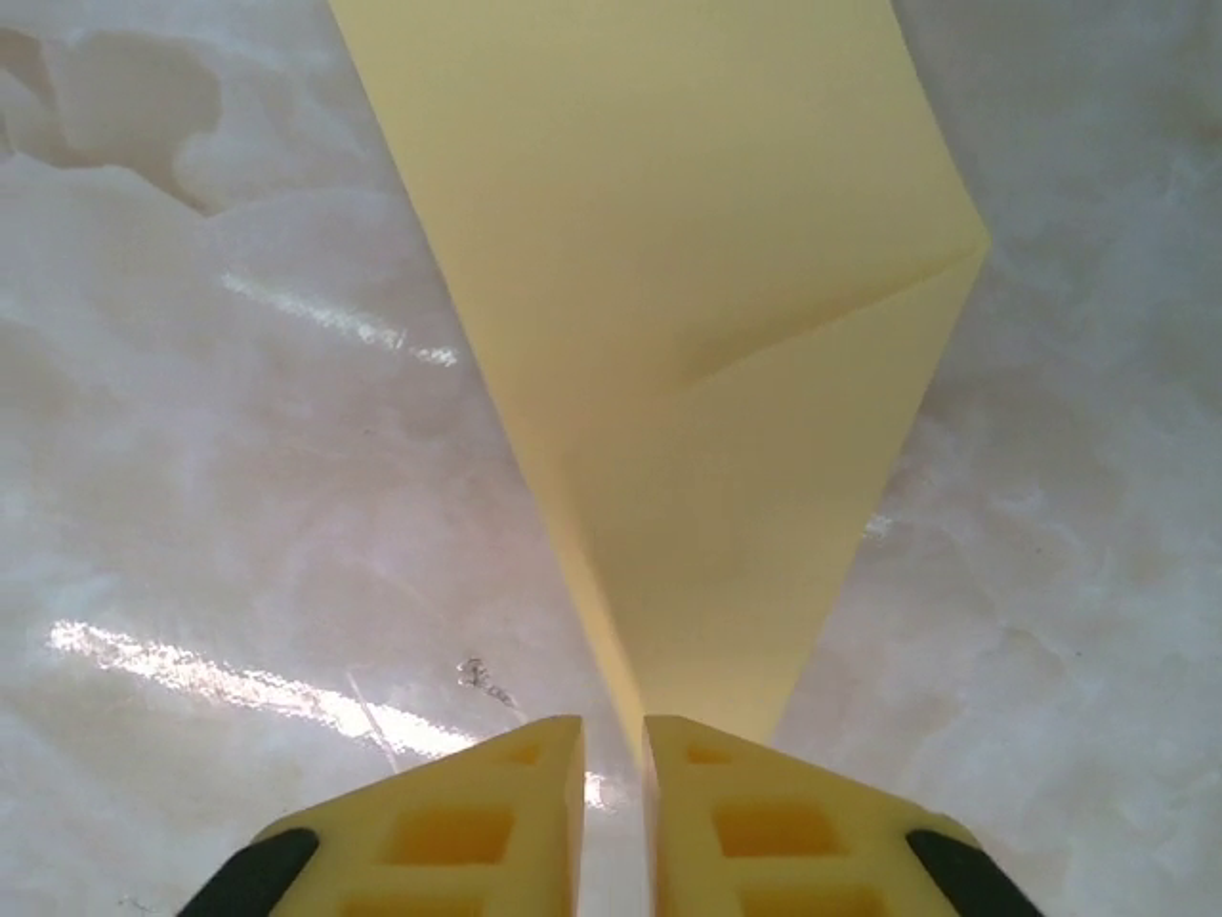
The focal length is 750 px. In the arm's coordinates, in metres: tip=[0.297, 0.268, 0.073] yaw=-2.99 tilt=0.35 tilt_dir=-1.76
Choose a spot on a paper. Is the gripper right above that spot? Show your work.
Paper: at (701, 224)
Going straight down, the gripper lands at: (575, 599)
Gap right in the image: about 0.026 m
Gap up in the image: about 0.076 m
Image right, in the arm's axes = (cos(yaw), sin(yaw)) = (cos(-2.99), sin(-2.99)) = (-0.989, -0.151)
Image up, in the arm's axes = (-sin(yaw), cos(yaw)) = (0.151, -0.989)
Move = gap right * image right + gap up * image up = 0.026 * (-0.989, -0.151) + 0.076 * (0.151, -0.989) = (-0.014, -0.079) m
New position = tip + move = (0.297, 0.268) + (-0.014, -0.079) = (0.283, 0.189) m
Length of the move = sqrt((-0.014)^2 + (-0.079)^2) = 0.080 m
Lined up (within 0.02 m)? 0.080 >= 0.02, so no
